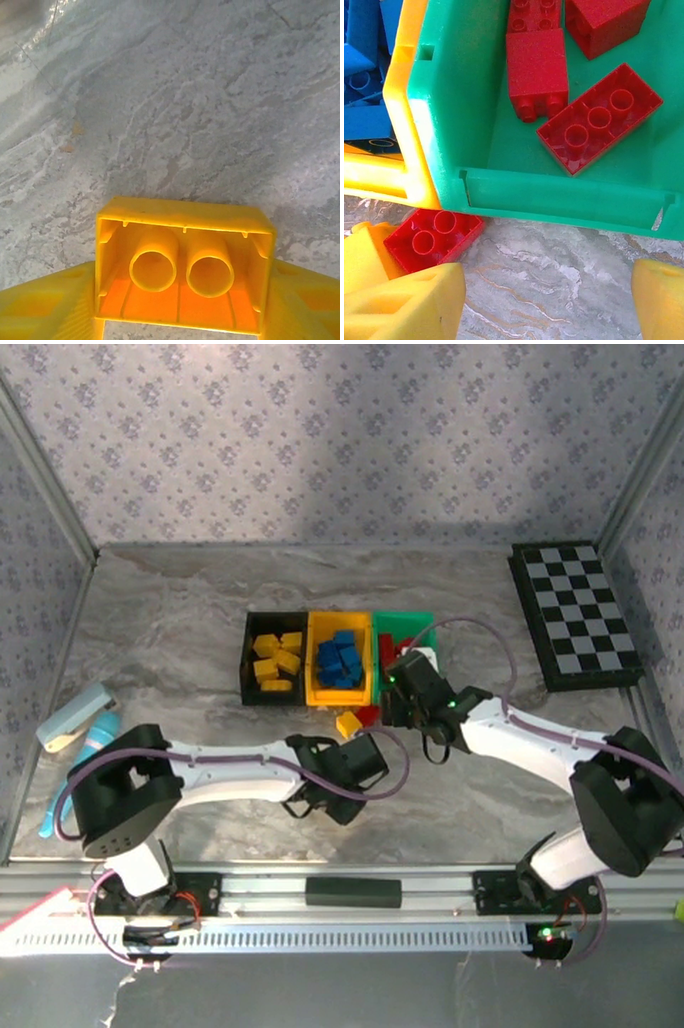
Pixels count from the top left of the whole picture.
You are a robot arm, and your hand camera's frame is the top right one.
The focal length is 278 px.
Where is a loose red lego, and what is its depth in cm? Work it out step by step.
Location: (434, 239)
Endpoints: (412, 213), (456, 258)
Apparent span = sqrt((456 - 412)**2 + (258 - 213)**2) = 63 px
Physical span ~ 3.4 cm
Distance from the camera = focal length * physical span / apparent span = 278 * 3.4 / 63 = 15.0 cm
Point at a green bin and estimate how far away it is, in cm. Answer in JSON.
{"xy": [558, 202], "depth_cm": 12.7}
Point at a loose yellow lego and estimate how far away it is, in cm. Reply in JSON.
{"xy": [352, 258], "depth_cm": 14.0}
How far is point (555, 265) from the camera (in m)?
0.161
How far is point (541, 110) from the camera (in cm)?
16.1
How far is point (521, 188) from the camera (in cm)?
12.5
